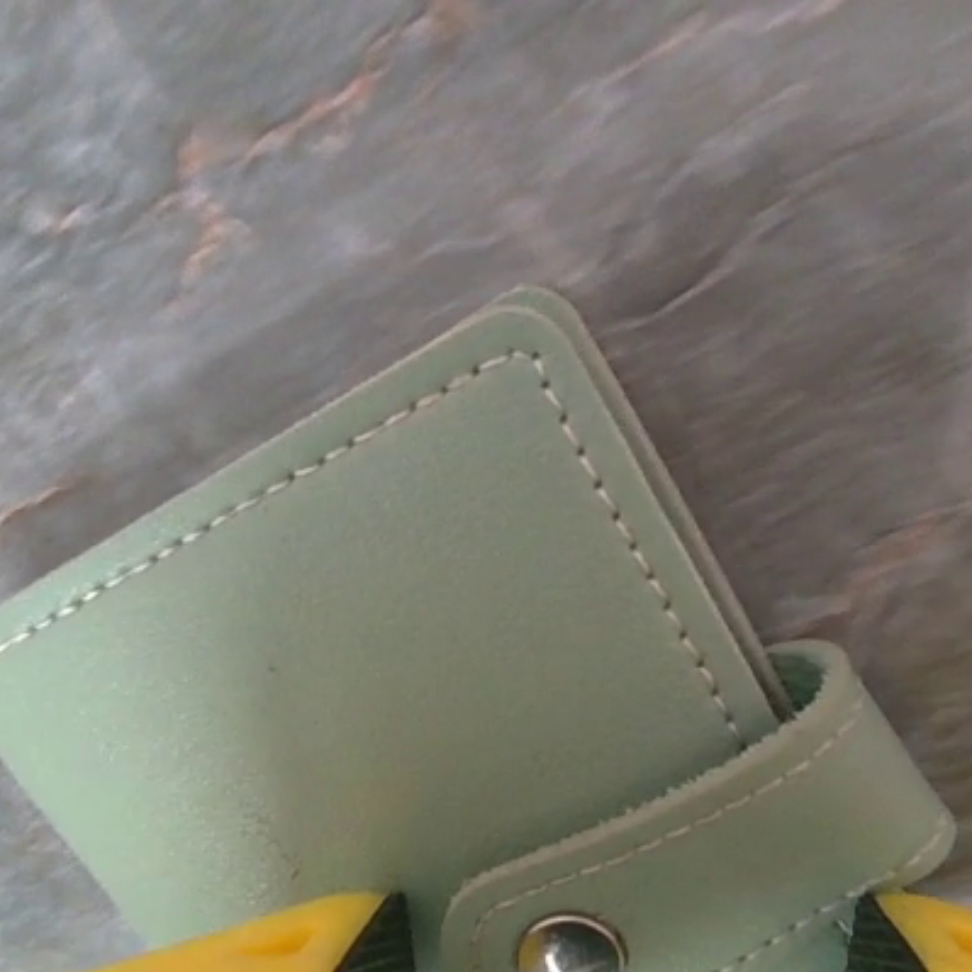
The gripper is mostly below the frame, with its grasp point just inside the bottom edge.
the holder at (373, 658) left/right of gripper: Left
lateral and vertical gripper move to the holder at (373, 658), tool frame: Left 0.9 in / up 1.1 in
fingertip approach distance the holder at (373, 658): 0.3 in
